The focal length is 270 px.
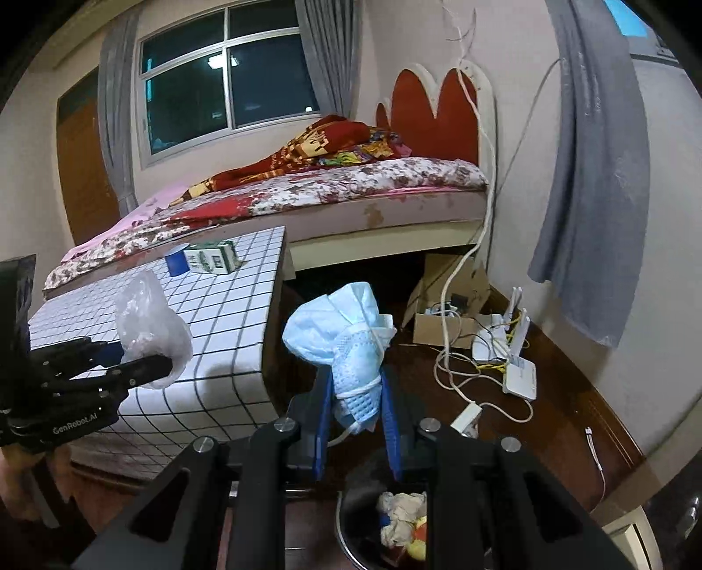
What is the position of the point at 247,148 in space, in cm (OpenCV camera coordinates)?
(-85.7, -123.0, 178.5)

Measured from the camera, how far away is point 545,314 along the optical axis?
2.353 feet

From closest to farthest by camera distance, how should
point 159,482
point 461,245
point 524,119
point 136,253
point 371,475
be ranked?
point 159,482, point 371,475, point 524,119, point 136,253, point 461,245

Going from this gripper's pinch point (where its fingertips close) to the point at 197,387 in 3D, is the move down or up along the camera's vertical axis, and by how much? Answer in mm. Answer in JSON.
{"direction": "down", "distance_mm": 52}

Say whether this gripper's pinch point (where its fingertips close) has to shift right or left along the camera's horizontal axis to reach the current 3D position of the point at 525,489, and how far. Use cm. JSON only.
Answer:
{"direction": "right", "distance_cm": 4.1}

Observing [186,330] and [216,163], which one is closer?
[186,330]

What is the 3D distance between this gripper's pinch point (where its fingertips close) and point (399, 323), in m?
0.871

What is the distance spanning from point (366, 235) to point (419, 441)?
0.792 m

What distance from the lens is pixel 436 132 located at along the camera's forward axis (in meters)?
1.011

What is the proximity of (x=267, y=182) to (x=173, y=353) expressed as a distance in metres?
1.150

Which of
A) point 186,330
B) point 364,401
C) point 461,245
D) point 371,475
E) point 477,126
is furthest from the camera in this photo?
point 461,245

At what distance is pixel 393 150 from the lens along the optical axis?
1350 mm

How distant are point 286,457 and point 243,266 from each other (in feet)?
1.514

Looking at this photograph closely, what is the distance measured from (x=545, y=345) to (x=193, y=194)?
72.49 inches

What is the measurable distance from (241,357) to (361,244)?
641 millimetres

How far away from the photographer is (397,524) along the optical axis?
1.076 feet

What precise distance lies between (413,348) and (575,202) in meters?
0.657

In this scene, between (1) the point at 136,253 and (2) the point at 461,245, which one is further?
(2) the point at 461,245

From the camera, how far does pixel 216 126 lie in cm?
165.9

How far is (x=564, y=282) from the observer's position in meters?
0.464

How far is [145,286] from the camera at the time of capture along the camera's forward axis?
144 mm

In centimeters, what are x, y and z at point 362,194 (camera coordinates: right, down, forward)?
(2.4, -32.0, 75.9)

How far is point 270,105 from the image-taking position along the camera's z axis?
1689 mm

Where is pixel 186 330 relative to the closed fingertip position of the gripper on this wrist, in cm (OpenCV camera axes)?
(-11.9, -1.6, 3.4)

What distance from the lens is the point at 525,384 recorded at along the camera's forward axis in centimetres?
63.3

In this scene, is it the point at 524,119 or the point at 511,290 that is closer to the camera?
the point at 524,119

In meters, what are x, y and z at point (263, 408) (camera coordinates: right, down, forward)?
(-0.096, 0.113, 0.257)
